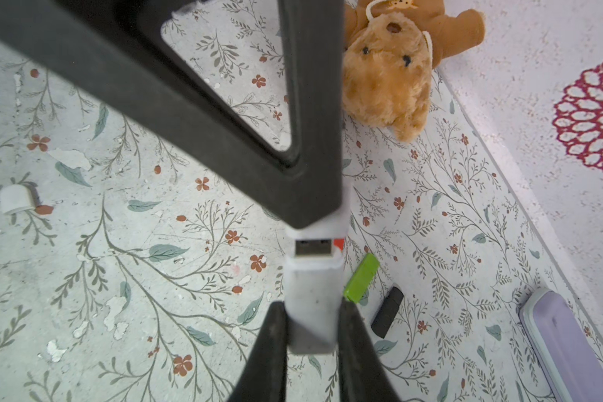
**Question:** If the image is turned a quarter turn counterclockwise, does the teddy bear at <401, 33> end up lower or higher than the small white cap at <16, 197>?
**Answer:** higher

**Question:** Seen from the camera, does reaching the teddy bear at <401, 33> from its right put the hand between the small white cap at <16, 197> and the teddy bear at <401, 33>?
**Answer:** no

